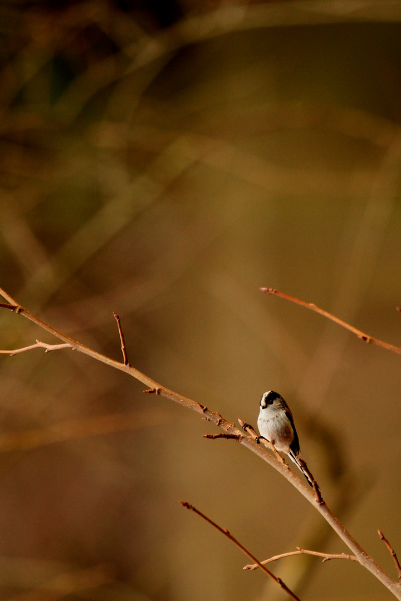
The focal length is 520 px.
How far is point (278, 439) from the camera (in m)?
0.603
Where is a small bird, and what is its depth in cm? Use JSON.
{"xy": [279, 427], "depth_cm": 60.1}
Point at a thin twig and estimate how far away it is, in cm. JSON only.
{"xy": [301, 553], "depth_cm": 58.6}
